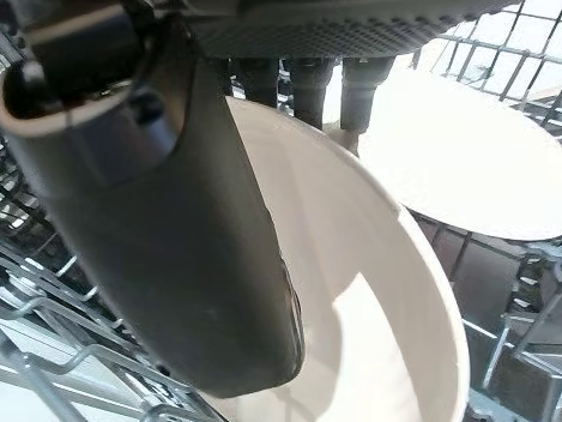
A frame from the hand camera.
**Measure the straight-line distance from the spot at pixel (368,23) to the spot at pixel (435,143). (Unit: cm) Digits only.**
21.4

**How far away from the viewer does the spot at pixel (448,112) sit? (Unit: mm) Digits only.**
271

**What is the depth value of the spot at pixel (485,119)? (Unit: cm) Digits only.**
26.5

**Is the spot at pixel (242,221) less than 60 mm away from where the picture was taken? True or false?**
false

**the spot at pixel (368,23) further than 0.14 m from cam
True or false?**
false

